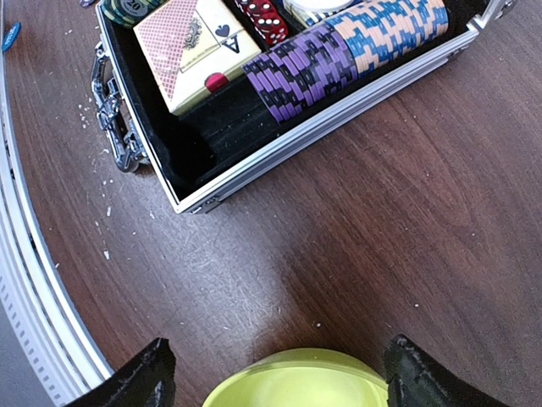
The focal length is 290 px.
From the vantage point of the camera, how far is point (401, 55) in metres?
0.13

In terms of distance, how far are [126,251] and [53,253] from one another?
0.310 ft

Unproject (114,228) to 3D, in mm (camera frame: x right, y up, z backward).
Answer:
(-119, -20, -190)

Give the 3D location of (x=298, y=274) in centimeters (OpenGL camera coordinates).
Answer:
(1.4, -4.2, -16.4)

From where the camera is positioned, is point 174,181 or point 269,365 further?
point 174,181

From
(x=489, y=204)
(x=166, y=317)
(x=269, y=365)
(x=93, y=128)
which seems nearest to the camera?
(x=269, y=365)

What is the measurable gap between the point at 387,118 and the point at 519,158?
0.10m

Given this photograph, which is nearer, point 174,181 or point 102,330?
point 174,181

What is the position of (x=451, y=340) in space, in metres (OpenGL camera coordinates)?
(0.111, -0.087, -0.143)

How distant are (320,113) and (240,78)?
0.06m

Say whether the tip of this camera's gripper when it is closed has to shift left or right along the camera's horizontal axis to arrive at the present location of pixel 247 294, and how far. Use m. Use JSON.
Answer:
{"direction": "left", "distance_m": 0.018}

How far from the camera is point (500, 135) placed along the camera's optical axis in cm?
14.4

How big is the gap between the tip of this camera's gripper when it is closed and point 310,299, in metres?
0.07

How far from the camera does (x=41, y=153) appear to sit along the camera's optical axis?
8.40 inches

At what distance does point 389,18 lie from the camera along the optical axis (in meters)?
0.12

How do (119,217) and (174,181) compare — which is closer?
(174,181)

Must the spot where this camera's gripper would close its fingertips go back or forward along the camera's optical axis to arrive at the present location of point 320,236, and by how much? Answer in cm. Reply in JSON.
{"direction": "forward", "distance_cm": 7.1}

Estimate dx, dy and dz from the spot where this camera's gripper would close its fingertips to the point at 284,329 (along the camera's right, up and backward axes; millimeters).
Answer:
(4, -23, -71)

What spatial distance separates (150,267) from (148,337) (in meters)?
0.05

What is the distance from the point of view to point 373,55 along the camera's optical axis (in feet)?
0.42

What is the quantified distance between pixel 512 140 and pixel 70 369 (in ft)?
1.35

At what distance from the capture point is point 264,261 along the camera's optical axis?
0.17 m

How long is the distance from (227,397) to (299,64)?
174 millimetres

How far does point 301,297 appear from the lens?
16.3 cm

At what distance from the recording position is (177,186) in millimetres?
146

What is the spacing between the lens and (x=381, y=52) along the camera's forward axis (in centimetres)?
12.7

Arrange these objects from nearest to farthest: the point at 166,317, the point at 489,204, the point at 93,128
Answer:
1. the point at 489,204
2. the point at 166,317
3. the point at 93,128
